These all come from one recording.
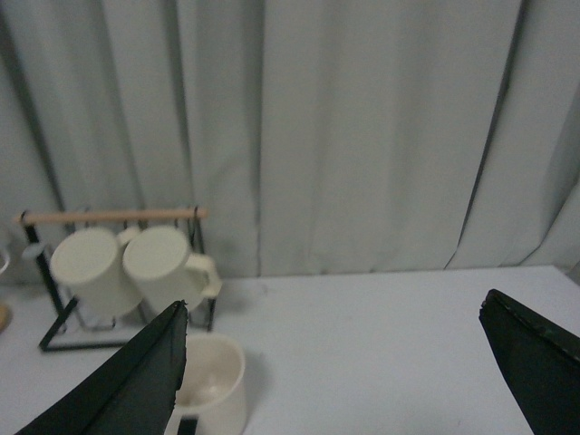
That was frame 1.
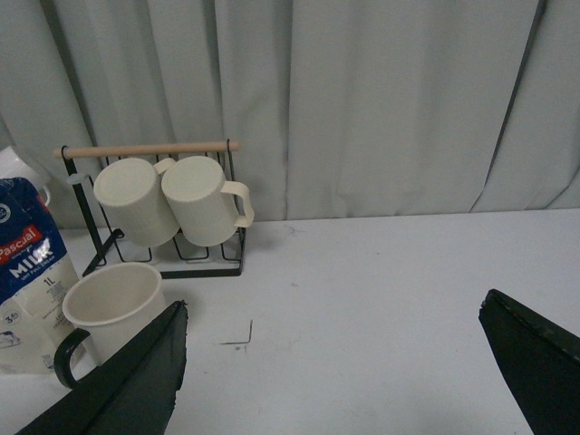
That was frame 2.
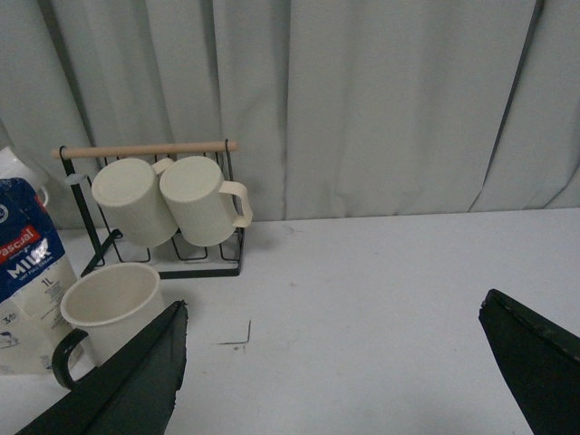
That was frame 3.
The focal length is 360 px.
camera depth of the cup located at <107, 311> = 402 millimetres
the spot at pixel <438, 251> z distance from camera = 558 millimetres
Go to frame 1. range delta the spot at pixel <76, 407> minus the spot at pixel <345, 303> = -513 millimetres
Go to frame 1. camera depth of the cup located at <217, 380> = 444 millimetres
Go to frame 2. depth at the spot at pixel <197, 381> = 373 millimetres
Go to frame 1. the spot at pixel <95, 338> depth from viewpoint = 502 millimetres
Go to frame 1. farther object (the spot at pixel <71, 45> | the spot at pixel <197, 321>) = The spot at pixel <197, 321>
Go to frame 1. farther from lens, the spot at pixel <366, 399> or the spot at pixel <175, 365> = The spot at pixel <366, 399>
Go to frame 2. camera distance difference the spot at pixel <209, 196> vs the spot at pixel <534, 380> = 343 millimetres
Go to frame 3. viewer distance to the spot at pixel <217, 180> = 432 millimetres
